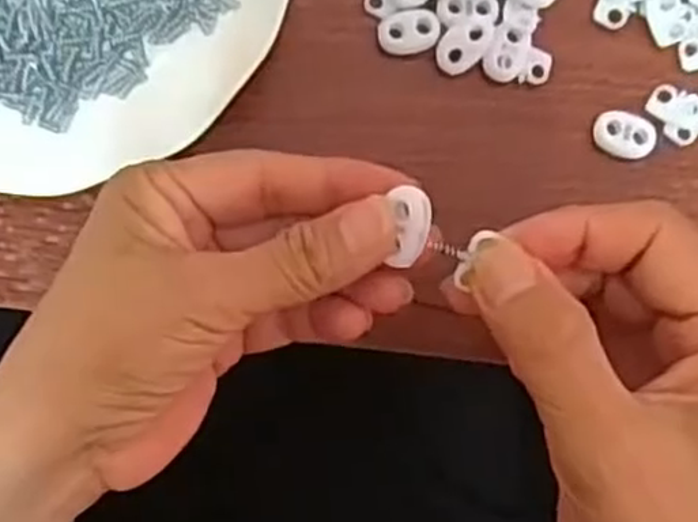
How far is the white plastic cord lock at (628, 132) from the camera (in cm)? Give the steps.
Edge pixels: (591, 135), (657, 135)
True span: about 2.4 cm
Span in pixels = 657 - 591 = 66 px
Focal length: about 900 px
Distance from the camera = focal length * true span / span in pixels = 900 * 2.4 / 66 = 32.7 cm
